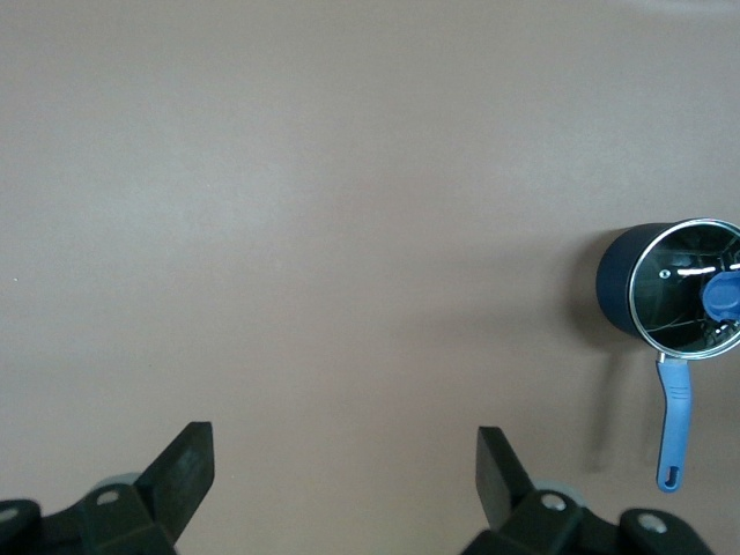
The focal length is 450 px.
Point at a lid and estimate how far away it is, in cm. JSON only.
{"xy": [687, 271], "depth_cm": 57.7}
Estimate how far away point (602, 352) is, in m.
0.633
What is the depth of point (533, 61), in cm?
58.1
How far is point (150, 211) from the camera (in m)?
0.586
